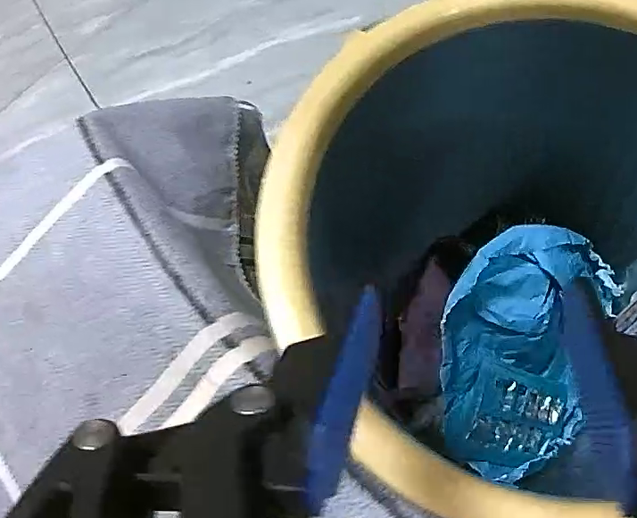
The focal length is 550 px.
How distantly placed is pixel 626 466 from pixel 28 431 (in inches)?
9.75

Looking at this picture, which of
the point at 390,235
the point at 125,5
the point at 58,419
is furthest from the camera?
the point at 125,5

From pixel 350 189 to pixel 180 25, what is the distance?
0.56 metres

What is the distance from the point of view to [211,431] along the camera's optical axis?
79 millimetres

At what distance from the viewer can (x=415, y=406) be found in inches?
14.05

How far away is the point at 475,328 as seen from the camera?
0.33 metres

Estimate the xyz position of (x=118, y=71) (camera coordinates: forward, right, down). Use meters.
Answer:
(0.677, -0.281, -0.233)

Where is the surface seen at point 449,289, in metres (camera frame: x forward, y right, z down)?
(0.382, 0.091, 0.022)

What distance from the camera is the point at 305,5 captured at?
2.177 feet

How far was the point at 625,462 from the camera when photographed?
0.217 feet

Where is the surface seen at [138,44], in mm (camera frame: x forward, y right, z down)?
(696, -263, -278)

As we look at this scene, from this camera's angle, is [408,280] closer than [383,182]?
No

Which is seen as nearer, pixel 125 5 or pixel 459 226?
pixel 459 226

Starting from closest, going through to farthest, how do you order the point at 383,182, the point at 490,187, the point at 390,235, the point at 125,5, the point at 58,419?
the point at 58,419 → the point at 383,182 → the point at 390,235 → the point at 490,187 → the point at 125,5

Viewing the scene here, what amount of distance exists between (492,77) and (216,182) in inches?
7.54

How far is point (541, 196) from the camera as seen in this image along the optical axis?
36.6 centimetres

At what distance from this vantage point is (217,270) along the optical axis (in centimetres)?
25.5

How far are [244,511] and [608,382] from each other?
60 millimetres

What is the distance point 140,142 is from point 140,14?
512 mm

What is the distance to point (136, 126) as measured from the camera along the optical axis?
32.9 cm

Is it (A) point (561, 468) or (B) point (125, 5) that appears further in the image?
(B) point (125, 5)

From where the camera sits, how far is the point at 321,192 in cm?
22.7

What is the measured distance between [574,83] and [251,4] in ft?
1.76
